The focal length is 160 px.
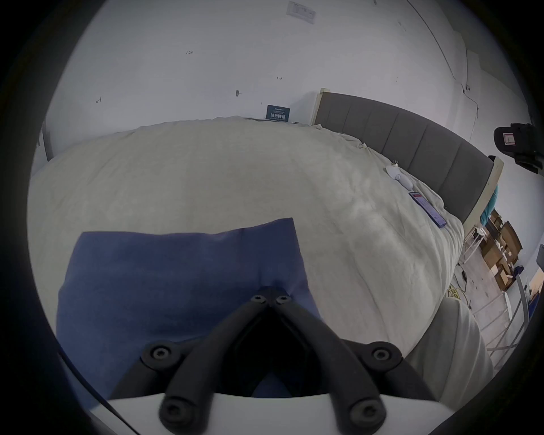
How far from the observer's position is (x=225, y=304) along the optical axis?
10.9 cm

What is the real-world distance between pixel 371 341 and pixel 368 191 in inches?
12.94

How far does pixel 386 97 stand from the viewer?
1.112 metres

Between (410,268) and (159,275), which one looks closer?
(159,275)

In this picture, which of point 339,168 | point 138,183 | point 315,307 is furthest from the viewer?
point 339,168

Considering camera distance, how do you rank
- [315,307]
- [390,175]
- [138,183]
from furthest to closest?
[390,175] > [138,183] > [315,307]

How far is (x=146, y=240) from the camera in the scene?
126mm

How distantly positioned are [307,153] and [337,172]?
11.1cm

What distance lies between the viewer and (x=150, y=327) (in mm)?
80

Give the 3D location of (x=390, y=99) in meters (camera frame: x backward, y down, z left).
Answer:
(-1.141, -1.333, -1.330)

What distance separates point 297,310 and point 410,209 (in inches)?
17.37

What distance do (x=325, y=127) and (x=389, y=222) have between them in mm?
923

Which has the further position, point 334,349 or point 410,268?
point 410,268

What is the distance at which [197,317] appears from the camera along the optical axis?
0.322 feet

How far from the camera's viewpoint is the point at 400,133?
1.620 ft

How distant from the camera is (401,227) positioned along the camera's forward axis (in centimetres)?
25.7

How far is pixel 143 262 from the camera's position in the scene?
0.112 meters

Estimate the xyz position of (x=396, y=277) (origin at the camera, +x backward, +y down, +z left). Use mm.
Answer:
(-165, 81, -167)

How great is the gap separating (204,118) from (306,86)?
0.771 m

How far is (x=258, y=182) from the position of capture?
26.8 centimetres

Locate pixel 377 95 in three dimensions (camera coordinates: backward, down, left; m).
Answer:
(-1.084, -1.248, -1.074)

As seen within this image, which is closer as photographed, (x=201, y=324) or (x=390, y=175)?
(x=201, y=324)

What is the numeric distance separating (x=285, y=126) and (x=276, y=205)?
2.462ft
